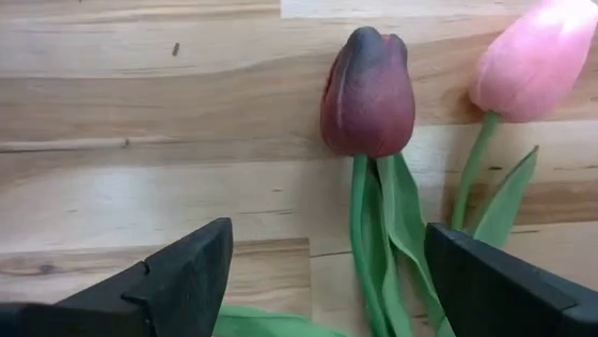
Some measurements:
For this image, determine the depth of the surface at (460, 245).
8.7 cm

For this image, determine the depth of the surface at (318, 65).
14.2 cm

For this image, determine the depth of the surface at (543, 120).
14.7 cm

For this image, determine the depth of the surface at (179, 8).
13.9 cm

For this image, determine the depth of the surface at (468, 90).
14.4 cm

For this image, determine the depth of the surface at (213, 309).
8.9 cm

